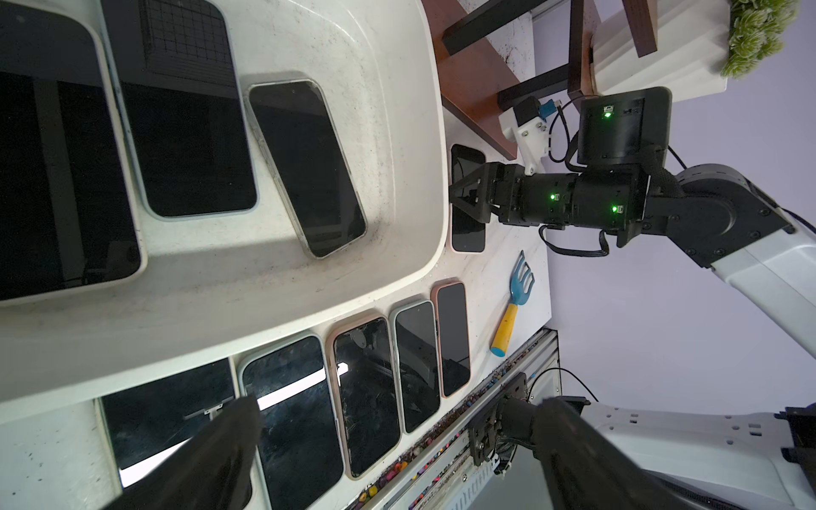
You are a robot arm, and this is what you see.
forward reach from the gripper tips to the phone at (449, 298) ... 11.2 in
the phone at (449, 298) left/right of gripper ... right
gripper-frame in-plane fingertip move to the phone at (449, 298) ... right: 2.7 in; down: 6.3 in
